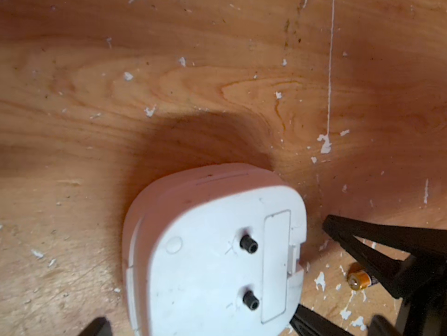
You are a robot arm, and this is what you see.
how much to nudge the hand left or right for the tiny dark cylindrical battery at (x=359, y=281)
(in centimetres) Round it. 10 cm right or so.
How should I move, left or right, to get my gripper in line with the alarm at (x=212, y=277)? It's left for the alarm at (x=212, y=277).
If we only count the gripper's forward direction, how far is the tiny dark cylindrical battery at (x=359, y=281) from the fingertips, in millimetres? Around 129 mm to go.
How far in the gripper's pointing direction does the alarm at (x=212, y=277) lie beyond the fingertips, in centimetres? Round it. Estimated 4 cm.
